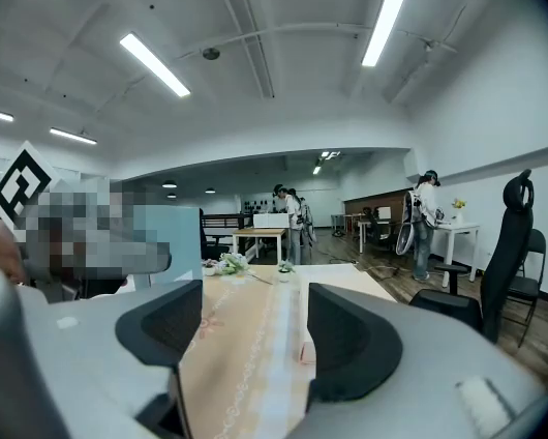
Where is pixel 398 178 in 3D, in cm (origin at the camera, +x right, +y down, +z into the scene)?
(287.0, -86.8, 306.1)

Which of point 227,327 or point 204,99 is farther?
point 204,99

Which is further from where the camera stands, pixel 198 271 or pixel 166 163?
pixel 166 163

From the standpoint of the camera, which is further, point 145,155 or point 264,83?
point 145,155

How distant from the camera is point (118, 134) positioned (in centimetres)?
295.4

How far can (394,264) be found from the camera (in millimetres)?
2425

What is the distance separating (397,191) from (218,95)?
4.515 meters

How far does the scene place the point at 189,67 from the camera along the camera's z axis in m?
1.728

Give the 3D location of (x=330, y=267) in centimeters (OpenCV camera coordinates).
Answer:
(28.1, 23.9, 75.5)

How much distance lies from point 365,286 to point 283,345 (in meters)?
0.278

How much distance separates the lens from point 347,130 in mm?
2481

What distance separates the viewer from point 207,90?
2.359 metres

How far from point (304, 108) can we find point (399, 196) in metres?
2.858

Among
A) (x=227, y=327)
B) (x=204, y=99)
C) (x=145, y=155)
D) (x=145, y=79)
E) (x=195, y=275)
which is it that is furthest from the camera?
(x=145, y=155)

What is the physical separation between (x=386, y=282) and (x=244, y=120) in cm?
362.7

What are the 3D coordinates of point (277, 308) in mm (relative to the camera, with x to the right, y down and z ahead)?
(15, 268, 446)

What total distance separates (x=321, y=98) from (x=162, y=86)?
3144 millimetres

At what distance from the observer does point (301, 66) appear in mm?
1936

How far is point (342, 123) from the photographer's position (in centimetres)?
248.5

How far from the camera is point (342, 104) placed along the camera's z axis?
8.032ft

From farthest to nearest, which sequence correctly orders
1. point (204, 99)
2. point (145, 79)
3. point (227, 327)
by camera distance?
point (204, 99)
point (145, 79)
point (227, 327)

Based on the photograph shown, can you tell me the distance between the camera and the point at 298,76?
7.102 feet

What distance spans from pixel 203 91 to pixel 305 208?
3.109 meters
